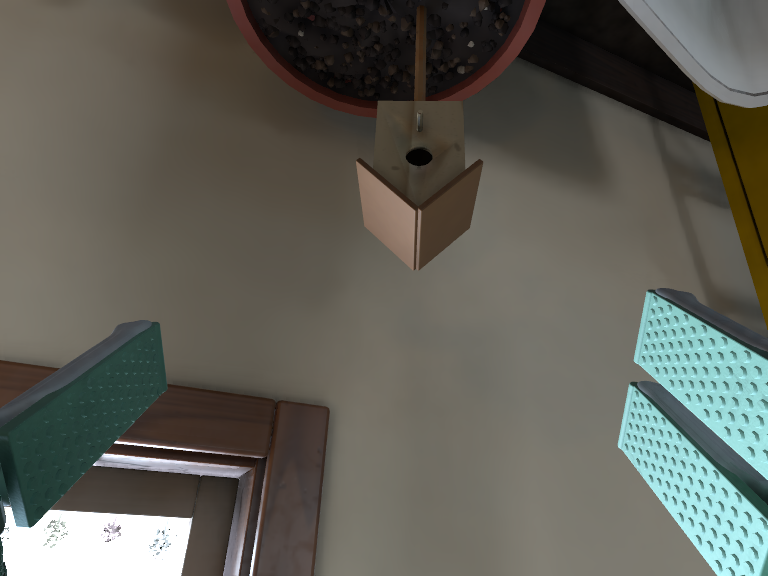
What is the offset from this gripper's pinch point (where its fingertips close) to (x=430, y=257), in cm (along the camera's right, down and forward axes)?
(3.3, -5.1, 21.5)

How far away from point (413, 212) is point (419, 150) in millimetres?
116

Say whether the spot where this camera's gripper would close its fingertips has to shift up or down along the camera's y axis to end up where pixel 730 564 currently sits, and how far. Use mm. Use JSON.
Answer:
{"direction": "down", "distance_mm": 42}

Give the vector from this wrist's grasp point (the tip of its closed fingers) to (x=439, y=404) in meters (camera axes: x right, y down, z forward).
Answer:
(0.062, 0.111, 0.409)

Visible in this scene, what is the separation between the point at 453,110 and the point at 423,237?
10.2 centimetres

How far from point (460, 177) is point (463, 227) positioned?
0.071m

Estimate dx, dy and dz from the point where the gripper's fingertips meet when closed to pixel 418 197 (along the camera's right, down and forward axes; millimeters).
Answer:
(19, -88, 161)

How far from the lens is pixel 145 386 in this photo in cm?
16.3

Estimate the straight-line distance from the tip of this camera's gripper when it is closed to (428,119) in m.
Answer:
0.247

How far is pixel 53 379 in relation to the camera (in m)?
0.129

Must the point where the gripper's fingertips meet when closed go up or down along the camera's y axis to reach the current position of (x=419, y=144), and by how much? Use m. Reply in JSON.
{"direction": "up", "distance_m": 0.130}

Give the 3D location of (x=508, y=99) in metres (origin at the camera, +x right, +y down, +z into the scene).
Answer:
(0.225, -0.340, 0.889)

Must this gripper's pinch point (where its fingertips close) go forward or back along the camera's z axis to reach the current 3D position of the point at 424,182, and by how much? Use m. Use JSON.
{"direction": "forward", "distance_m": 0.166}

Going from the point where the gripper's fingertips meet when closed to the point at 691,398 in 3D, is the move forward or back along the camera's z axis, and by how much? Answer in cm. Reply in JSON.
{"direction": "back", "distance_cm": 3.5}

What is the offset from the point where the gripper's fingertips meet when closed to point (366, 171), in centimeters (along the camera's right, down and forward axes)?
(-1.6, -10.7, 16.5)

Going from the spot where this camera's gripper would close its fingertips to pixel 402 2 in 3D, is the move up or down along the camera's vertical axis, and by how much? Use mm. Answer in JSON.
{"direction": "up", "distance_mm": 300}

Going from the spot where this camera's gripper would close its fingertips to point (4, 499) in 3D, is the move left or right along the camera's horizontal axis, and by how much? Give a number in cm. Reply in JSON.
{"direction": "left", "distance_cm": 9.6}

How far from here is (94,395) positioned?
0.444 feet

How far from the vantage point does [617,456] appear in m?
0.655

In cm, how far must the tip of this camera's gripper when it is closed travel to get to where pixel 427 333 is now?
44.6
